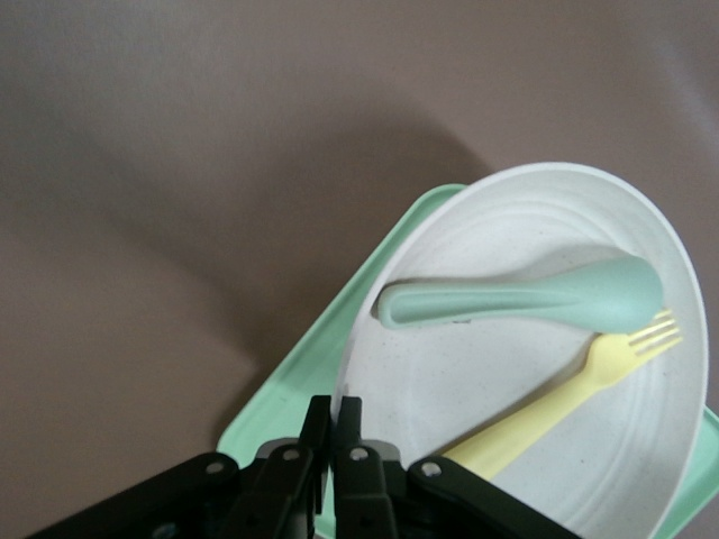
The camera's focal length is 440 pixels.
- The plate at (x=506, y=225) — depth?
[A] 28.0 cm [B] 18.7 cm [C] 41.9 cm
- [B] 18.7 cm
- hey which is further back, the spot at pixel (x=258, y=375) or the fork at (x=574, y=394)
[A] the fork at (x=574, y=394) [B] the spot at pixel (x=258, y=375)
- [B] the spot at pixel (x=258, y=375)
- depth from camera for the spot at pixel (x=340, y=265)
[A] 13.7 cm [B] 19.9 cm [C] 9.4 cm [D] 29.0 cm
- [D] 29.0 cm
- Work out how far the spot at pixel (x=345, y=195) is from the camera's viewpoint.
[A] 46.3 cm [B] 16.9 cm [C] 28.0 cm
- [C] 28.0 cm
